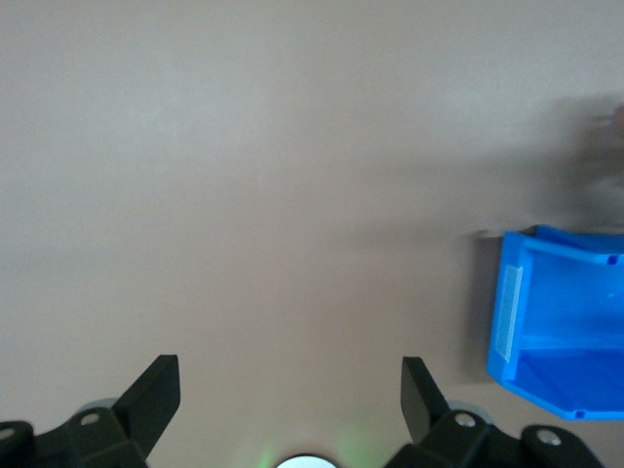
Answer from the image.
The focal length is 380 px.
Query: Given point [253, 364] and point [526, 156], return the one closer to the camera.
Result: Comparing point [253, 364] with point [526, 156], the nearer to the camera is point [526, 156].
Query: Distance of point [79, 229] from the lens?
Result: The distance between the lens and point [79, 229] is 602 mm.
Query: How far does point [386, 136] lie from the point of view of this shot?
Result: The distance between the camera and point [386, 136] comes out to 564 mm.
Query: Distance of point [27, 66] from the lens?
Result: In camera coordinates, point [27, 66] has a depth of 543 mm.
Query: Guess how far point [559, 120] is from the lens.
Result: From the lens, point [559, 120] is about 557 mm away.
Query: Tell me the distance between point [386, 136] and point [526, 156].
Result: Going straight from point [386, 136] to point [526, 156] covers 217 mm.
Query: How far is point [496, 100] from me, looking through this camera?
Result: Judging by eye, point [496, 100] is 550 mm from the camera.
